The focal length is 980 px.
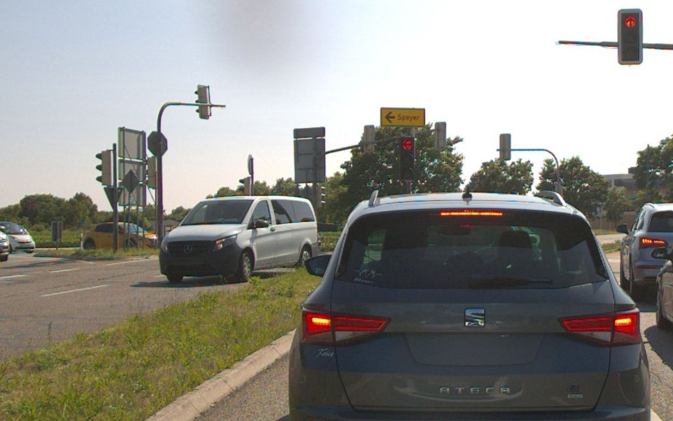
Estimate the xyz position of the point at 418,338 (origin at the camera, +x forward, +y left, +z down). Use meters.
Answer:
(4.35, -0.37, 0.54)

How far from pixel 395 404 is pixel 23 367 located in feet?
17.7

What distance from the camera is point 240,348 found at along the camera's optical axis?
388 inches

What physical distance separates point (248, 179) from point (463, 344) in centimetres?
4239

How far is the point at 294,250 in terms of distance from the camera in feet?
78.6

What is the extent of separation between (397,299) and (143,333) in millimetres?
6482

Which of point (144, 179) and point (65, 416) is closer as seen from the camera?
point (65, 416)

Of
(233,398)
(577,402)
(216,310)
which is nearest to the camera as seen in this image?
(577,402)

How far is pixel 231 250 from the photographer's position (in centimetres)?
2141

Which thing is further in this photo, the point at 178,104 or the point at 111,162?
the point at 178,104

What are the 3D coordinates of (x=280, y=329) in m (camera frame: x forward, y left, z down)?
(11.61, 0.65, 1.33)

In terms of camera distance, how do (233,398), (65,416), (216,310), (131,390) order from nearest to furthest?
(65,416) < (131,390) < (233,398) < (216,310)

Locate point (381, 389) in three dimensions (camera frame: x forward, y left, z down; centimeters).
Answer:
(432, -20, 75)

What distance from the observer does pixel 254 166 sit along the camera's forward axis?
46530 mm

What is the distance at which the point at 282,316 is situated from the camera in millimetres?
12738

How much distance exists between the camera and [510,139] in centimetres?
5116

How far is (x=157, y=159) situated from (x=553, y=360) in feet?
113

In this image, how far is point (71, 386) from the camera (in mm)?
7140

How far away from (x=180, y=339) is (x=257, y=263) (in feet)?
38.4

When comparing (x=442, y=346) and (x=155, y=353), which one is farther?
(x=155, y=353)

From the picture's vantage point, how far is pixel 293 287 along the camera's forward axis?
1614cm

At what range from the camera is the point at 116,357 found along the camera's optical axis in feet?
29.8

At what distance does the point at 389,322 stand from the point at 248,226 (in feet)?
58.3
